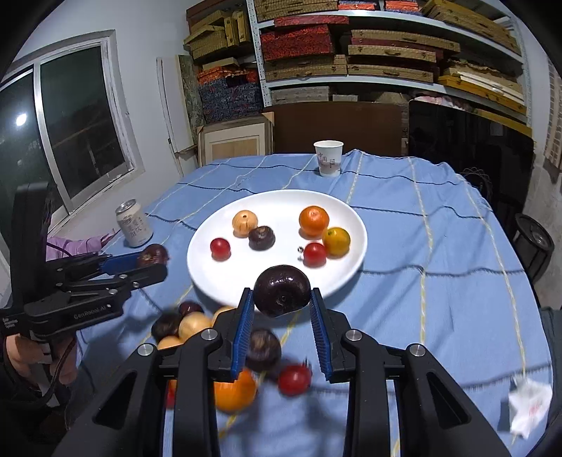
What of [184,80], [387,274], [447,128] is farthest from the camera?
[184,80]

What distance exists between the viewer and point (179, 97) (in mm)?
1256

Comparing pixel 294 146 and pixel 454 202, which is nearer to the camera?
pixel 454 202

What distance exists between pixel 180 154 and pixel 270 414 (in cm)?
173.1

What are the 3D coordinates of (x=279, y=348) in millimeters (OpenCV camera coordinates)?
(-3, 104, 190)

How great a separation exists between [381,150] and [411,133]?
0.234m

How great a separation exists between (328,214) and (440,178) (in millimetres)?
385

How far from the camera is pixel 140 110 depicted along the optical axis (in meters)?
1.030

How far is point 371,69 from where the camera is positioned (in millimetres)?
885

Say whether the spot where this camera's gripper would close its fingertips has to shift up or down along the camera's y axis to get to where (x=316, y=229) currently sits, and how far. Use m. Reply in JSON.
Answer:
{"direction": "up", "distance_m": 0.051}

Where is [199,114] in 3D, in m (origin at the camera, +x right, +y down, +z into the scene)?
(-0.688, -1.038, 1.487)

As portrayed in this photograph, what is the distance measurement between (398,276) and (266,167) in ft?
1.633

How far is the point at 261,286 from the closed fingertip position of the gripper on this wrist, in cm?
2.3

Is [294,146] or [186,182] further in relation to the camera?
[294,146]

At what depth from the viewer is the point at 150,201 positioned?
4.352 feet

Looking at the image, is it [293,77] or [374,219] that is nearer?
[374,219]

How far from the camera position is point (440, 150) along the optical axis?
912mm

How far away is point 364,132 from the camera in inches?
44.15

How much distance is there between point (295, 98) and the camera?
47.25 inches

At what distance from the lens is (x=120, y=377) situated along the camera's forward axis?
44 millimetres

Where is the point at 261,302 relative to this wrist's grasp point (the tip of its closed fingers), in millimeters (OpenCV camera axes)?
(-12, -2, -16)

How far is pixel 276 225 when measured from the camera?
36.5cm

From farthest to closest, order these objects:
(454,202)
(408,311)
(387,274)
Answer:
1. (454,202)
2. (387,274)
3. (408,311)

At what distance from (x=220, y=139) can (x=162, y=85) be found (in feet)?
2.140

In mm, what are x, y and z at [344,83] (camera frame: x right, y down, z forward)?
(383, -974, 1049)

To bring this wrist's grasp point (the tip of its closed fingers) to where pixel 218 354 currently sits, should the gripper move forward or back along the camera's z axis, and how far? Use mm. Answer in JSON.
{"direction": "back", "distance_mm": 63}

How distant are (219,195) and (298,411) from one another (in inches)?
19.03
